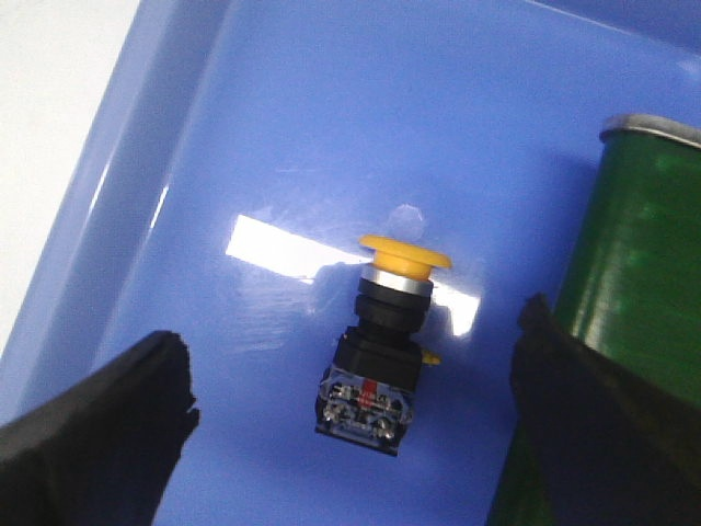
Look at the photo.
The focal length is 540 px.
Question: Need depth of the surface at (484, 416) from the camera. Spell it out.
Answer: twenty-three centimetres

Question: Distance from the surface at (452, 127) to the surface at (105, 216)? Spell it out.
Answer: fifteen centimetres

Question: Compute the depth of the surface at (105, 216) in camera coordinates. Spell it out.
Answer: twenty-two centimetres

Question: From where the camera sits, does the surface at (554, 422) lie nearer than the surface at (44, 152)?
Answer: yes

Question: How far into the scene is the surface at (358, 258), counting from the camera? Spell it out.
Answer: twenty-four centimetres

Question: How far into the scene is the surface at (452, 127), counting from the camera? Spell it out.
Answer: twenty-four centimetres

